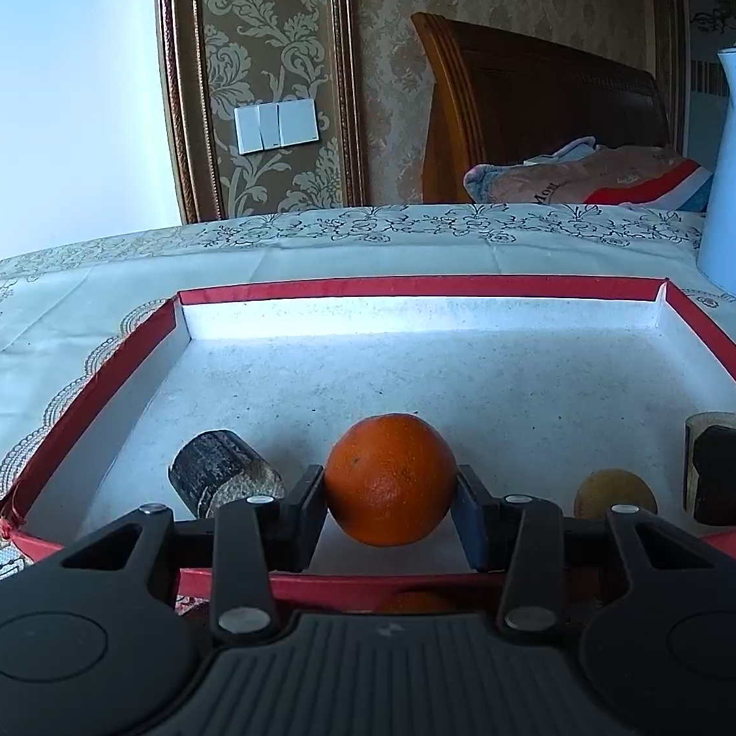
Operator: Find the distance between the red-rimmed tray at pixel (x=420, y=285) and the camera.
A. 0.136 m
B. 0.031 m
C. 0.065 m
D. 0.285 m
Robot: D
Operator: Between the small yellow fruit and the orange, which is at greater depth?
A. the orange
B. the small yellow fruit
Robot: B
Operator: Of the bench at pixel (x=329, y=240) and the red-edged tray at pixel (x=420, y=316), which has the smaller depth?
A. the bench
B. the red-edged tray
Robot: B
